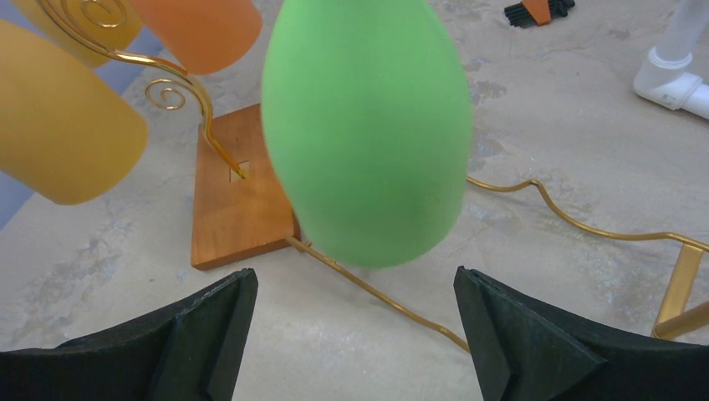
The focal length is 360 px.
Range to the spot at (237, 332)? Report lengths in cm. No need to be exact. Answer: 13 centimetres
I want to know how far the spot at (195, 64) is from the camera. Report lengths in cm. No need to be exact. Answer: 30 centimetres
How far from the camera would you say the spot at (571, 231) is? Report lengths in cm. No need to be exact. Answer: 33 centimetres
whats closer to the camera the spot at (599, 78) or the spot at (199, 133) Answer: The spot at (599, 78)
